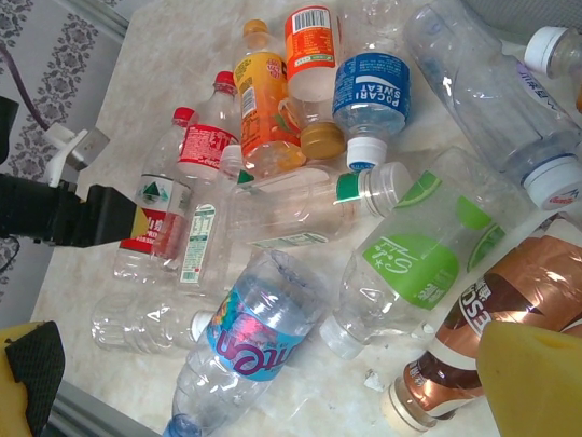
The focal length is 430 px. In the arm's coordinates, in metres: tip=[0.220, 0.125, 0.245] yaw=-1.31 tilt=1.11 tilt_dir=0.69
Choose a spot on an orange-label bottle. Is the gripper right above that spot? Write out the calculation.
Orange-label bottle: at (268, 121)
Going straight down, the gripper lands at: (525, 384)
Offset right in the picture ≈ -0.143 m
Offset up in the picture ≈ 0.228 m
Picture right, in the arm's axes = (cos(yaw), sin(yaw)) = (cos(-1.31), sin(-1.31)) = (0.258, -0.966)
Picture up, in the arm's axes = (-sin(yaw), cos(yaw)) = (0.966, 0.258)
Move = offset right × picture right + offset up × picture up = -0.143 × (0.258, -0.966) + 0.228 × (0.966, 0.258) = (0.183, 0.197) m
New position = tip + move = (0.220, 0.125) + (0.183, 0.197) = (0.403, 0.322) m
Length of the move = √(0.183² + 0.197²) = 0.269 m
Lined up (within 0.02 m)? 0.269 ≥ 0.02, so no
